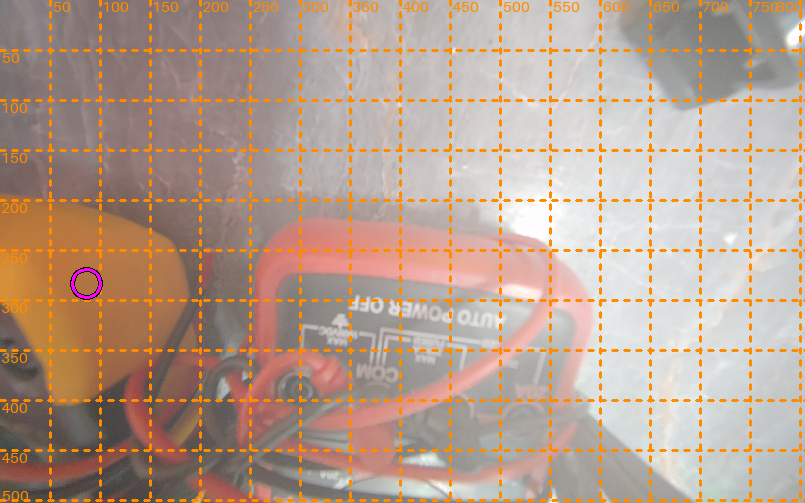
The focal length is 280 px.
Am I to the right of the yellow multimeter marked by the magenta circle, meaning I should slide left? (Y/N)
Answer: Y
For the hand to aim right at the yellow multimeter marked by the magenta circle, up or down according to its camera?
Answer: up
